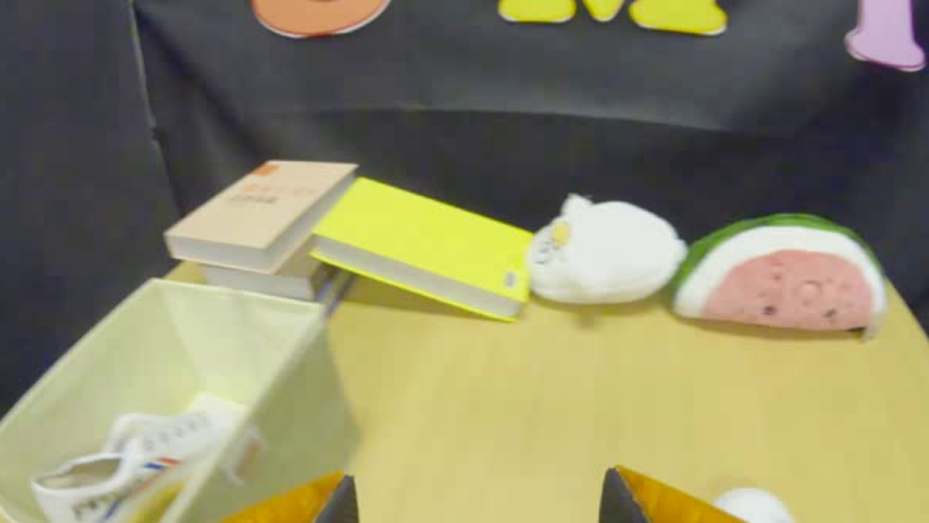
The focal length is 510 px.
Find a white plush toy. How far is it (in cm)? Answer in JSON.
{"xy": [604, 249], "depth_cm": 57.2}
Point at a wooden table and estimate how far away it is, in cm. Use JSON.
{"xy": [562, 436], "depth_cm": 43.7}
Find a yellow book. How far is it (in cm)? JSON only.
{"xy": [427, 249], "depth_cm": 59.3}
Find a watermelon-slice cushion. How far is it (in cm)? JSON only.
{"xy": [781, 276], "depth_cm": 50.9}
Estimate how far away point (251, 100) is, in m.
0.833
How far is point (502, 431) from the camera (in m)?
0.443
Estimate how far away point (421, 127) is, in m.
0.823
